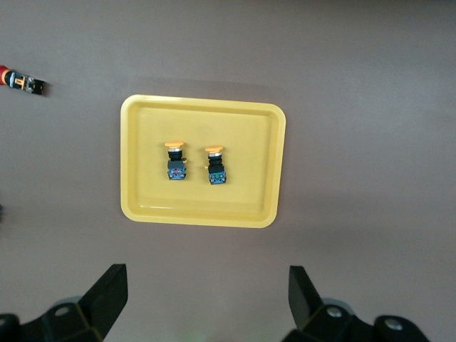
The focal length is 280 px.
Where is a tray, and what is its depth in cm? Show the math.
Pixel: (142, 179)
Endpoints: (120, 157), (281, 167)
Apparent span = sqrt((281 - 120)^2 + (167 - 157)^2) = 161 px
True span ≈ 33.4 cm
Distance = focal length * true span / apparent span = 280 * 33.4 / 161 = 58.1 cm
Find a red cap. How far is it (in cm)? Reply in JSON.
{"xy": [22, 81], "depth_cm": 53.9}
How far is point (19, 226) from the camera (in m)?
0.613
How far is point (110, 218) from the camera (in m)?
0.616
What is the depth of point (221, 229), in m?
0.627
